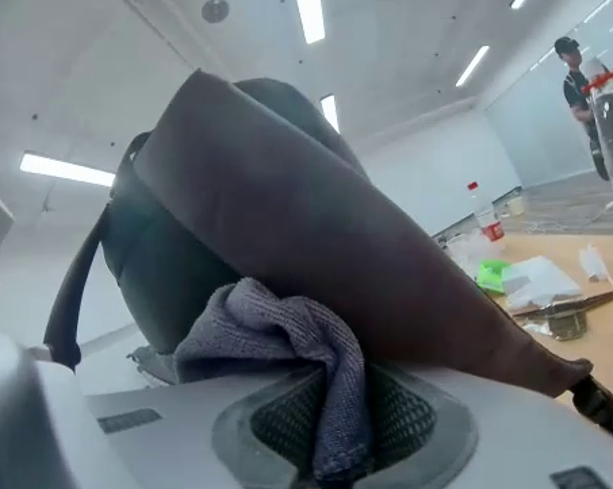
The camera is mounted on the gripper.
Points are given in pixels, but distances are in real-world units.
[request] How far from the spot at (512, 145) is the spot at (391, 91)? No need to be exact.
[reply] About 3.2 m
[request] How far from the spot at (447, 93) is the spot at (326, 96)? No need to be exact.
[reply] About 3.6 m
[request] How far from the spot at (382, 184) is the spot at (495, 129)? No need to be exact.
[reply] About 3.4 m
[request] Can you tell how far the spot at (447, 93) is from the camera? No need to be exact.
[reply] About 3.5 m
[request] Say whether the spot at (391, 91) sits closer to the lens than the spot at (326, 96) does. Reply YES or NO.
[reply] NO
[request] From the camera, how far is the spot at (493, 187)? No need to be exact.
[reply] About 3.6 m
